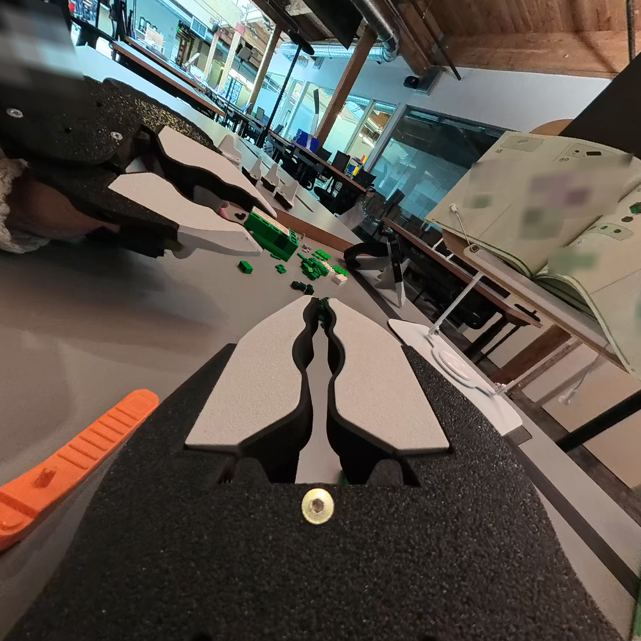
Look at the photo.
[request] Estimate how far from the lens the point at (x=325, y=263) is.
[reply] 499 mm.
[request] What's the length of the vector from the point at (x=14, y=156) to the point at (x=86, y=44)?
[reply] 3124 mm.
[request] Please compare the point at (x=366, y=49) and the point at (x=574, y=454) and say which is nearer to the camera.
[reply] The point at (x=574, y=454).
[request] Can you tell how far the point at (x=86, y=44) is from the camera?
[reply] 1995 mm.
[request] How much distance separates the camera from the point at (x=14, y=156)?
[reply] 143 mm.
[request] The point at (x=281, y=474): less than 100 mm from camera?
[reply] Nope.
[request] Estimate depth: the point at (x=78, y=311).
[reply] 171 mm.
